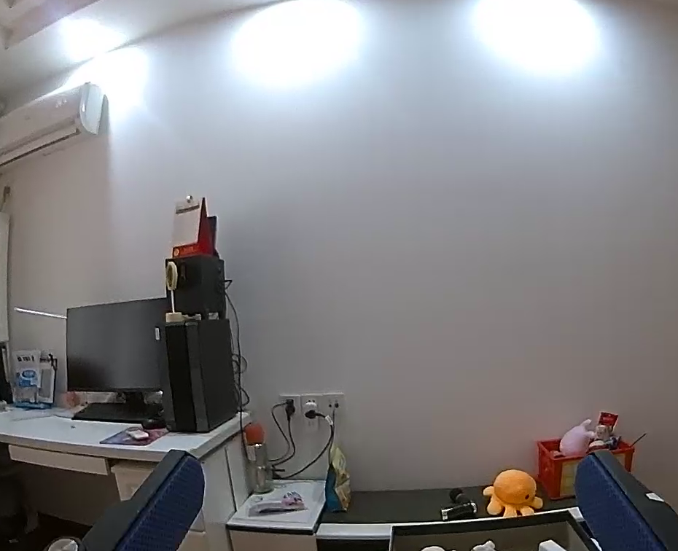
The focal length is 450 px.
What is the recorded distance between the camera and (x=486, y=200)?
162.3cm

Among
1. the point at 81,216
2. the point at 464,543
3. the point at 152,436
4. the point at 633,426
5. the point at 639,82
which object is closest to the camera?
the point at 464,543

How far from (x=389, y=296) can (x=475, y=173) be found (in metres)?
0.58

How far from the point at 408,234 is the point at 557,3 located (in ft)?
4.50

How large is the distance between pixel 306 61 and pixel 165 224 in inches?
36.01

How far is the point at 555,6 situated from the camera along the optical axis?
1.65 m

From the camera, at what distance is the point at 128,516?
3.12 inches

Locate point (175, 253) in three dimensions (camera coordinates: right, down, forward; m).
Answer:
(-0.579, -0.087, 1.518)

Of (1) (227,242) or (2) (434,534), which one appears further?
(1) (227,242)

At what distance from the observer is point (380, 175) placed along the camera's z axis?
1693 mm

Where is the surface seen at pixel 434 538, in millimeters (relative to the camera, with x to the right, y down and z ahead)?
(135, 387, 571)

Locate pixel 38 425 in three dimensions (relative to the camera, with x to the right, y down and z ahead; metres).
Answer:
(-1.217, 0.548, 1.423)

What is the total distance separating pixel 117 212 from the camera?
1.87 m

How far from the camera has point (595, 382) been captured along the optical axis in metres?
1.49

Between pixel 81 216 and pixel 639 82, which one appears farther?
pixel 81 216

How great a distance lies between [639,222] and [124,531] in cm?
193.6

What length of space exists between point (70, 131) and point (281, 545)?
6.643ft

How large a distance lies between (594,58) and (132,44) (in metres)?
2.26

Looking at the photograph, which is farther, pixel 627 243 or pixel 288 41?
pixel 288 41

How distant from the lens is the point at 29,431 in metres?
1.33

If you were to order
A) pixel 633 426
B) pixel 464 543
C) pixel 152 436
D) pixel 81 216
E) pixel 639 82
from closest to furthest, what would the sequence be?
pixel 464 543 < pixel 152 436 < pixel 633 426 < pixel 639 82 < pixel 81 216

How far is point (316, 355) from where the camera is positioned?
5.453 ft

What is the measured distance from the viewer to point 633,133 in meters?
1.55
